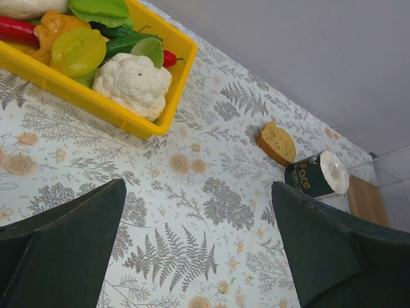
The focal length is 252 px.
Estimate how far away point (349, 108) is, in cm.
77.5
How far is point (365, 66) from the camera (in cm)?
65.3
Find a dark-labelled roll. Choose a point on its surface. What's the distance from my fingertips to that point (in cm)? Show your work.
Where the fingertips would meet: at (197, 186), depth ≈ 14.9 cm
Dark-labelled roll: at (317, 175), depth ≈ 51.8 cm
Ahead = object depth - fingertip depth = 51.8 - 14.9 = 36.9 cm
Right of the fingertips ≈ 24.5 cm
Down from the fingertips ≈ 2.2 cm
Distance = sqrt(ahead^2 + right^2 + down^2) = sqrt(36.9^2 + 24.5^2 + 2.2^2) = 44.3 cm
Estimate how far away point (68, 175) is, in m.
0.352
